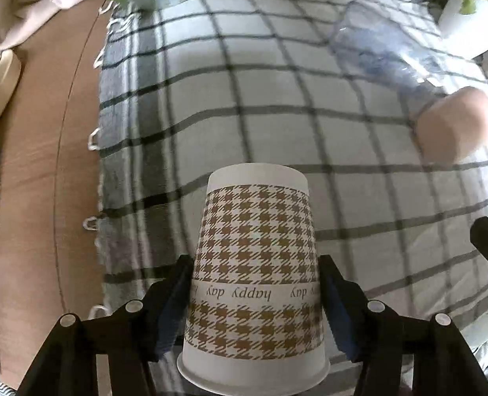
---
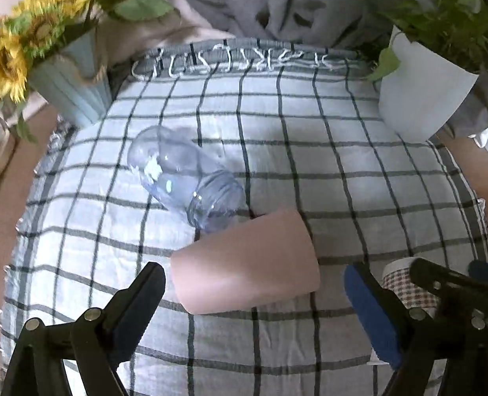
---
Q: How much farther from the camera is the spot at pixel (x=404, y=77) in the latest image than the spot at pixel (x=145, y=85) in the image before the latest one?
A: 3.9 centimeters.
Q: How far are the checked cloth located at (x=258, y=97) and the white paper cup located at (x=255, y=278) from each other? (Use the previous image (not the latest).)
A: 16.5 centimeters.
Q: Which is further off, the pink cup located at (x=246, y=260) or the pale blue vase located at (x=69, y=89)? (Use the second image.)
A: The pale blue vase.
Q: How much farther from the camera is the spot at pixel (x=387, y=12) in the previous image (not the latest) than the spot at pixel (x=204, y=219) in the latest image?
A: 5.4 centimeters.
